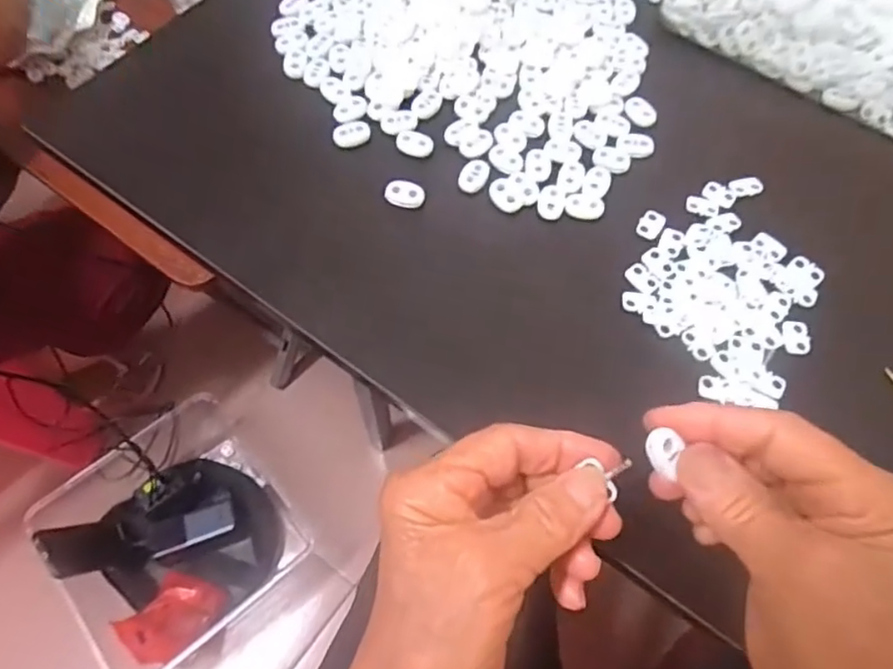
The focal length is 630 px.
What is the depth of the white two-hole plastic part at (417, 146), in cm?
38.2
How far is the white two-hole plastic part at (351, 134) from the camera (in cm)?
38.2
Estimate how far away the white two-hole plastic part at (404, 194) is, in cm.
36.5
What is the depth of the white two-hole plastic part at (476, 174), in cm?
37.2
